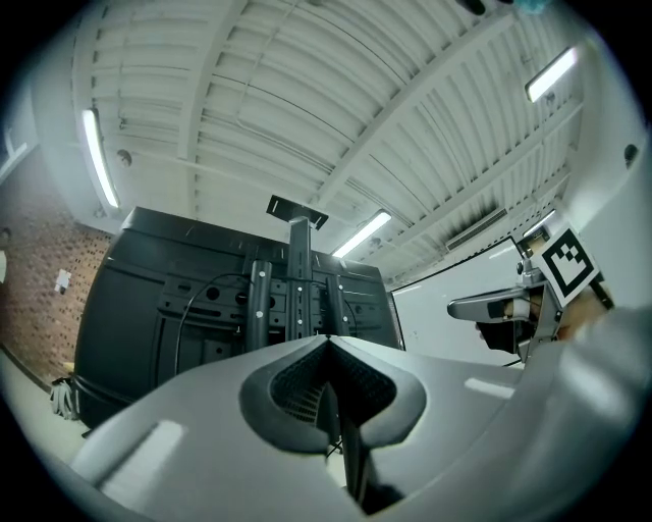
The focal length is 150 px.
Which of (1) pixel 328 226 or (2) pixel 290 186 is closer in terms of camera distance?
(2) pixel 290 186

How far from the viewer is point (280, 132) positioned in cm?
111.8

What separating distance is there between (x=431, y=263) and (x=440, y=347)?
3.025m

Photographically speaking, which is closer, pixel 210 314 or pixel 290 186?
pixel 210 314

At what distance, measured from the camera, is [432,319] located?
1084 millimetres

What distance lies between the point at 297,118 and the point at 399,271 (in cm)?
391.9

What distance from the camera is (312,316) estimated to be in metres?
0.395

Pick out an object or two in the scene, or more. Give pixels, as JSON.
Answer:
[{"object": "smooth black cable", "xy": [350, 453]}]

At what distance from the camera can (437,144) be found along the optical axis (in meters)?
1.216

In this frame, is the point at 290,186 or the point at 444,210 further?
the point at 444,210

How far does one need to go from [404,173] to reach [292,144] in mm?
1305

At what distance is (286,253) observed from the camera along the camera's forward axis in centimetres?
58.6

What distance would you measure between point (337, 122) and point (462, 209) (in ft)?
8.170

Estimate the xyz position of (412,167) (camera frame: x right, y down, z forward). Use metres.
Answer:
(1.016, -1.097, 1.499)

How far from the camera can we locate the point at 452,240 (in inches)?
100.62

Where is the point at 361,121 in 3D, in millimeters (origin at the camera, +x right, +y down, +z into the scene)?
(325, -1267, 1093)

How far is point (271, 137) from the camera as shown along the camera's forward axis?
1.145 m

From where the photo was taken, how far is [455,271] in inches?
41.40
